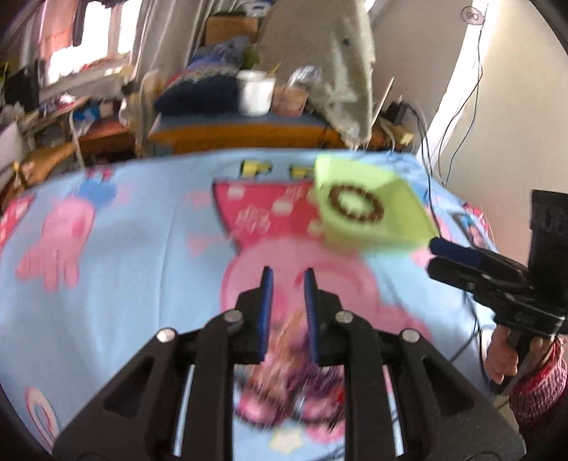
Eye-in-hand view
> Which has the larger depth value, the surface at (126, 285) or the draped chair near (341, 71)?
draped chair near (341, 71)
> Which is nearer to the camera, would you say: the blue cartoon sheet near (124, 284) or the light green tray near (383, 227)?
blue cartoon sheet
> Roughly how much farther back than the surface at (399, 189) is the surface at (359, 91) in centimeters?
5.5
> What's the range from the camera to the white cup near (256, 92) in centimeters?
38.3
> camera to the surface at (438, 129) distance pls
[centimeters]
49.0
